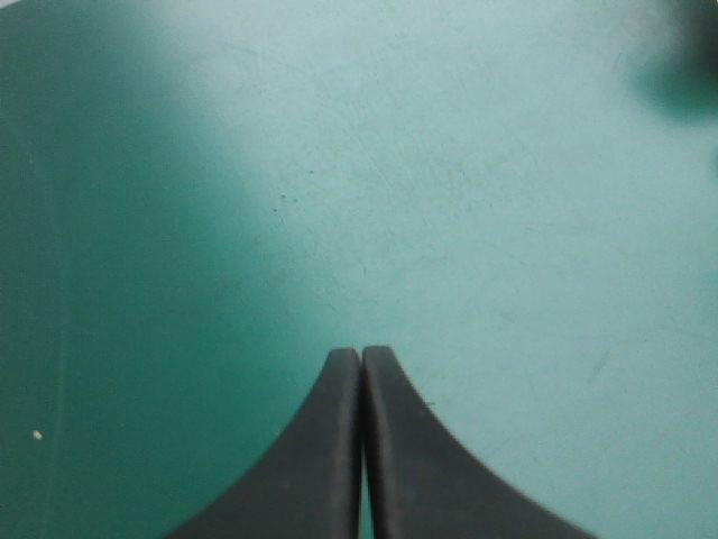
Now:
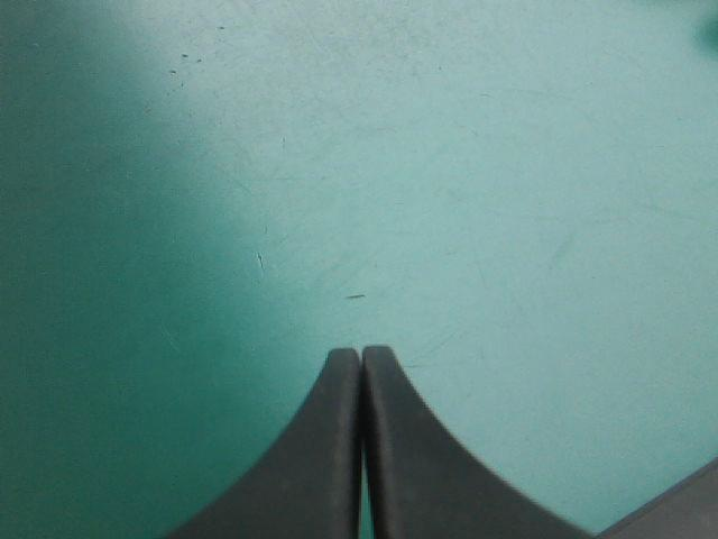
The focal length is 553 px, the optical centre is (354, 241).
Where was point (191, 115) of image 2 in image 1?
[290, 246]
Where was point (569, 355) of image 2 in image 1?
[608, 460]
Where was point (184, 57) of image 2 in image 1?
[283, 198]
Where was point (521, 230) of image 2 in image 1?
[563, 349]
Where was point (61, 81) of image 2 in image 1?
[188, 219]
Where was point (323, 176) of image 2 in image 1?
[397, 299]
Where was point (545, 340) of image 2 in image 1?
[587, 446]
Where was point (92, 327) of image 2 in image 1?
[220, 426]
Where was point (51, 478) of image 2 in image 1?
out of view
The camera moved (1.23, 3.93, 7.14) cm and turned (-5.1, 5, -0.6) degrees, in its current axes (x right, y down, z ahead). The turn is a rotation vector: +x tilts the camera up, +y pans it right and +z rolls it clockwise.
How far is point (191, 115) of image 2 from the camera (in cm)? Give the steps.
Same point in image 1: (290, 246)
Lens distortion: small
Without the rotation = (290, 246) rotated by (5.1, -5, 0.6) degrees = (240, 195)
Parallax in y = 195 - 115 = 80 px
Pixels from centre = 195 - 241 = -46 px
Depth = (focal length * move down - pixels from centre * move ahead) / parallax = (553 * 3.93 - (-46) * 7.14) / 80 = (2173.29 - (-328.44)) / 80 = 2501.73 / 80 = 31.3 cm
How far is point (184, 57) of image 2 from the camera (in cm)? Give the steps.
Same point in image 1: (283, 198)
Lens distortion: small
Without the rotation = (283, 198) rotated by (5.1, -5, 0.6) degrees = (233, 146)
Parallax in y = 146 - 57 = 89 px
Pixels from centre = 146 - 241 = -95 px
Depth = (focal length * move down - pixels from centre * move ahead) / parallax = (553 * 3.93 - (-95) * 7.14) / 89 = (2173.29 - (-678.3)) / 89 = 2851.59 / 89 = 32.0 cm
